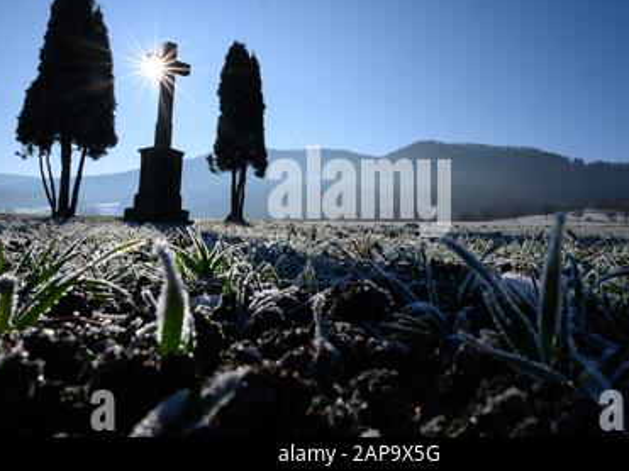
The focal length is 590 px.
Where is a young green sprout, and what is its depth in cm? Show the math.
Position in the image: (173, 309)
Opposite edges: (165, 244), (177, 353)
Size in the image = √((177 - 165)² + (353 - 244)²) = 110 px
Physical size ≈ 5.0 cm
Distance = focal length × physical size / size in the image = 590 × 5.0 / 110 = 26.8 cm
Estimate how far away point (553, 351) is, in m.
0.273
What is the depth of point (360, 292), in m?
0.313
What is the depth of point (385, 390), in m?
0.273
